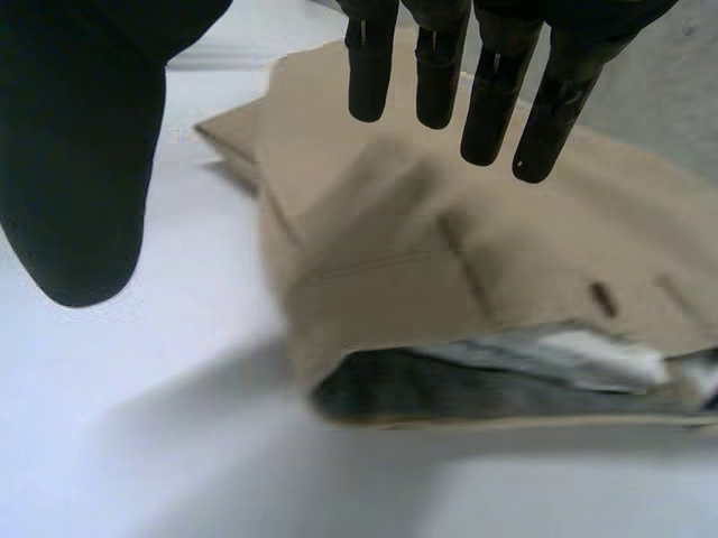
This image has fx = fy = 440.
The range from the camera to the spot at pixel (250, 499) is 23.9 centimetres.
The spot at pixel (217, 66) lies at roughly 59.1 centimetres from the camera.
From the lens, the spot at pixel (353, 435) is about 27.1 centimetres away.
